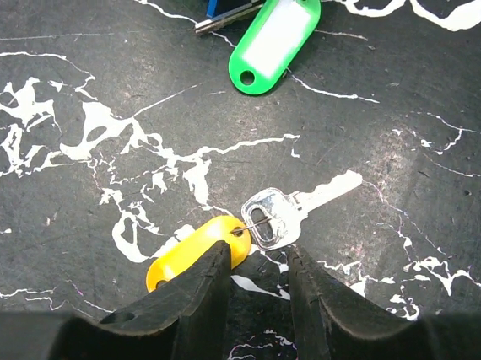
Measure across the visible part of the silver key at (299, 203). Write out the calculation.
Real span: about 5.2 cm
Opposite edges: (250, 231), (355, 172)
Apparent span = sqrt((355 - 250)^2 + (231 - 172)^2) = 120 px
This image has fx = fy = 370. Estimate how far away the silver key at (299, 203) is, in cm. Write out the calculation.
Distance = focal length * real span / apparent span = 370 * 5.2 / 120 = 16.0 cm
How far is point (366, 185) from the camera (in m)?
0.158
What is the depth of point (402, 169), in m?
0.159
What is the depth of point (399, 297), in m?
0.154
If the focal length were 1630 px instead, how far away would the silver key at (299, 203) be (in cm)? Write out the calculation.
Distance = focal length * real span / apparent span = 1630 * 5.2 / 120 = 70.6 cm
